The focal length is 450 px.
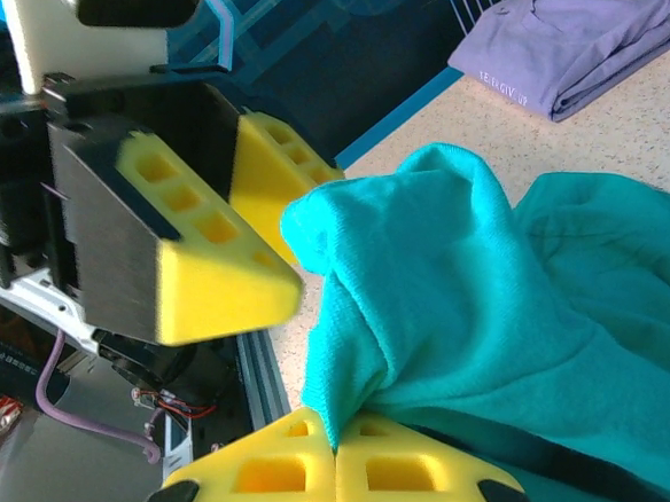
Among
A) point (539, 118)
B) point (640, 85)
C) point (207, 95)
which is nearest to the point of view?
point (207, 95)

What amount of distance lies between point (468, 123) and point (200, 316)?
538mm

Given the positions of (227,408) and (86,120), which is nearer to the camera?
(86,120)

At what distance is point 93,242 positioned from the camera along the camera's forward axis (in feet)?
0.379

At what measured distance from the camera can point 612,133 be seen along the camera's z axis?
0.430m

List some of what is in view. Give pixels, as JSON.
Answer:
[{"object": "shirt", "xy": [443, 283]}]

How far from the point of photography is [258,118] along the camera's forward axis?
15.9 centimetres

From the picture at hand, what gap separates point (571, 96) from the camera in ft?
1.554

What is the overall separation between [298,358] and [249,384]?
66mm

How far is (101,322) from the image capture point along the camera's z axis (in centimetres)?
12.9

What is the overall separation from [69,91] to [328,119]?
629mm

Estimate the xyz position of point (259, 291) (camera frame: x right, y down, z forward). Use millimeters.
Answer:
(-19, 10, 115)

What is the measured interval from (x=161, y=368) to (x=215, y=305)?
1.117 feet

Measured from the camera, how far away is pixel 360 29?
2.212 ft

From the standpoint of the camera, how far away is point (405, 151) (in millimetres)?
622

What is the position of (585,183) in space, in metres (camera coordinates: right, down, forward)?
(0.208, -0.056, 0.375)

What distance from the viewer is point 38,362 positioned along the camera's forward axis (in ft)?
2.300

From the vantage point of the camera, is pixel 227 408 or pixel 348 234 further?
pixel 227 408
